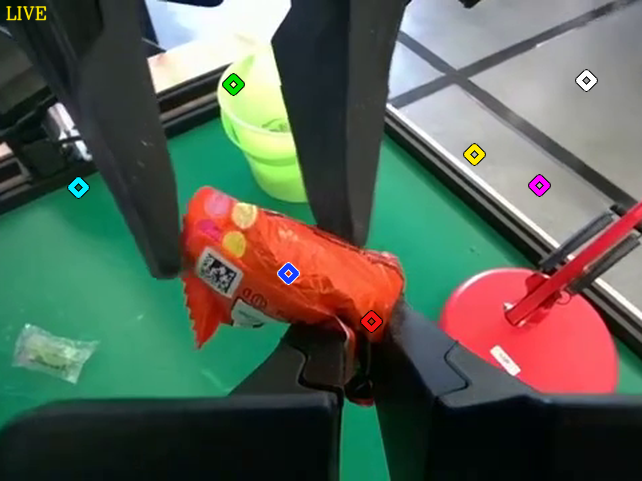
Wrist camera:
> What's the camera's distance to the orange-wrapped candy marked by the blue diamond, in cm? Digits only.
7.5
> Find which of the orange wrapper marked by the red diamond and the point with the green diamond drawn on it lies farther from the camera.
point with the green diamond drawn on it
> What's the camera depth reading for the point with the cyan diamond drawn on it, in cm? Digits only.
51.7
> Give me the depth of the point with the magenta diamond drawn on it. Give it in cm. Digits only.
157.6
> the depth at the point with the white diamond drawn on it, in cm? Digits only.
191.6
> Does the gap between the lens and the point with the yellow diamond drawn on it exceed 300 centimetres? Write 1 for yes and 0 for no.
0
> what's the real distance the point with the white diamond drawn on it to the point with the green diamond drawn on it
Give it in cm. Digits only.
202.7
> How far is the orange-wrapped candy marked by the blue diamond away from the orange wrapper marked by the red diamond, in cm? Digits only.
1.8
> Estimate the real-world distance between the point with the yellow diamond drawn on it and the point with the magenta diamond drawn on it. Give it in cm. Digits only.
26.5
